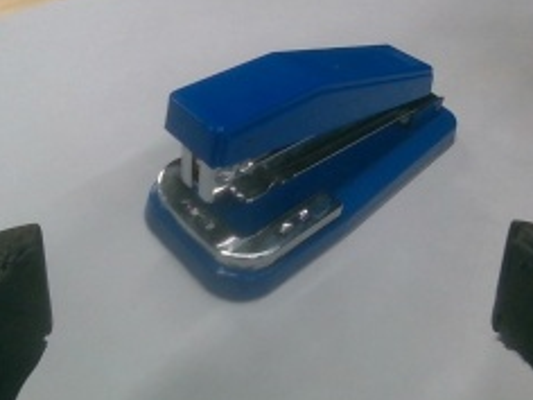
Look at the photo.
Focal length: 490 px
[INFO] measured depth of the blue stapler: 151 mm
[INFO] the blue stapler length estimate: 113 mm
